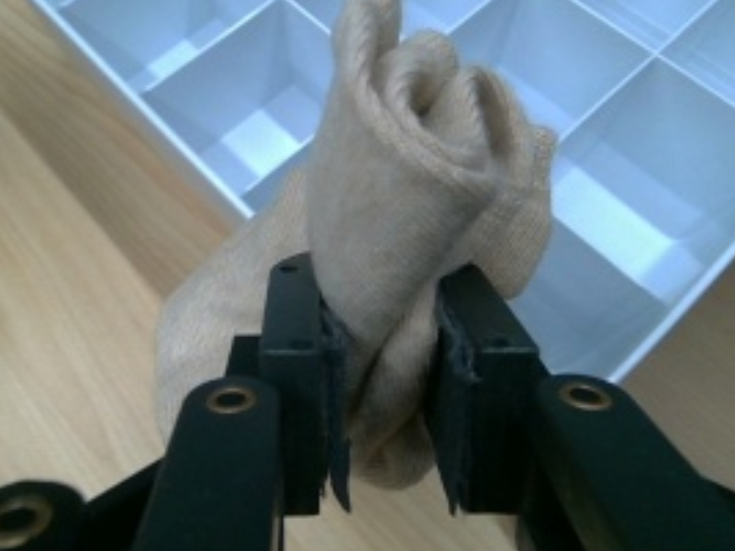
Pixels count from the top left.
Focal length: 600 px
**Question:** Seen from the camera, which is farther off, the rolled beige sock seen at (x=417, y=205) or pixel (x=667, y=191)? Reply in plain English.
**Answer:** In terms of distance to the camera, between the rolled beige sock seen at (x=417, y=205) and pixel (x=667, y=191) the larger belongs to pixel (x=667, y=191).

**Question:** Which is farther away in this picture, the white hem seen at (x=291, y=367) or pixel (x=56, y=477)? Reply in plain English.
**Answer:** I don't see any white hem in this image.

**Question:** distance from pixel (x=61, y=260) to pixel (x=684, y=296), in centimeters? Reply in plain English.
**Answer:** A straight line from pixel (x=61, y=260) to pixel (x=684, y=296) would be 24.0 centimeters long.

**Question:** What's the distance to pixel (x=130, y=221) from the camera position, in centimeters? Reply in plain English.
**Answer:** In this image, the depth of pixel (x=130, y=221) is roughly 26.5 centimeters.

